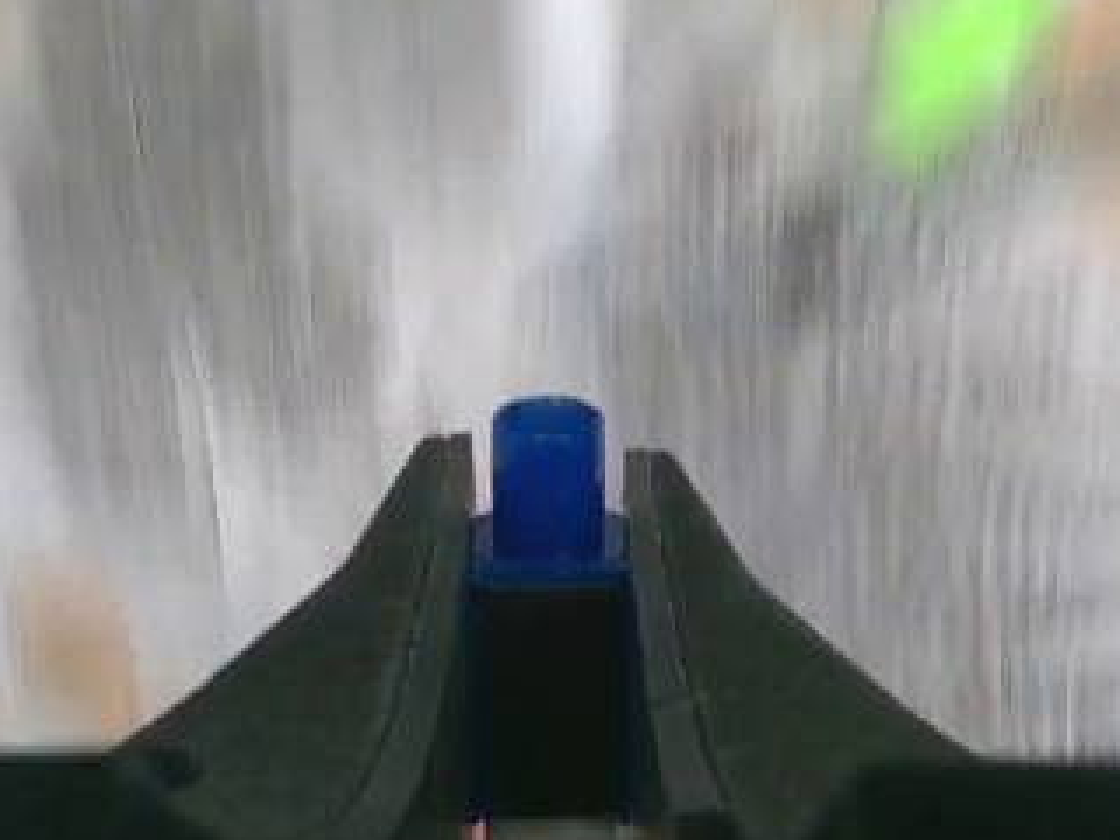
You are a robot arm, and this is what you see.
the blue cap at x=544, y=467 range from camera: 5 inches.
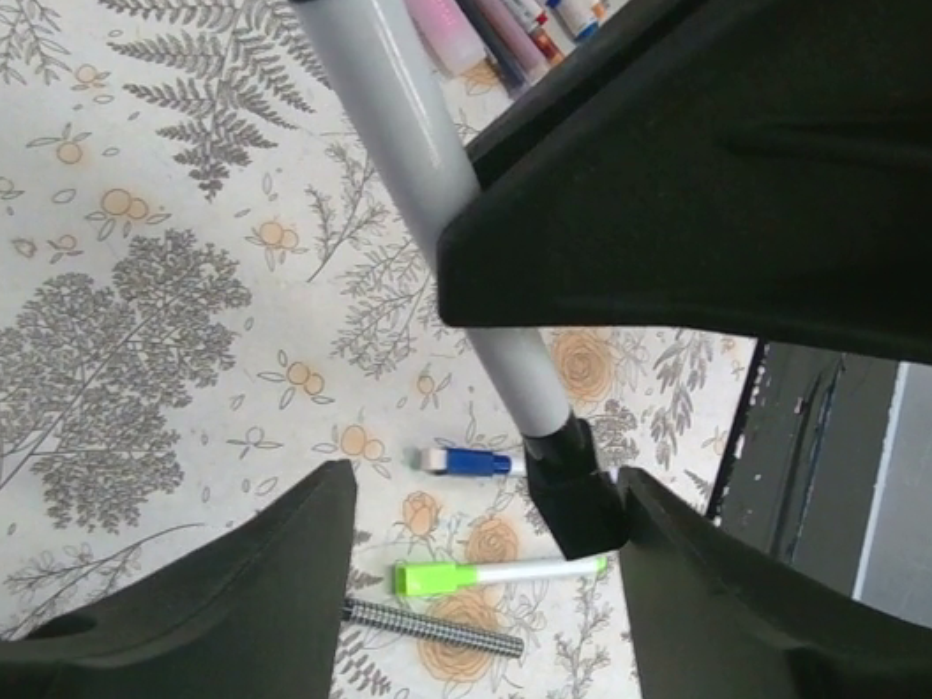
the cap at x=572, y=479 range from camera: 5 inches.
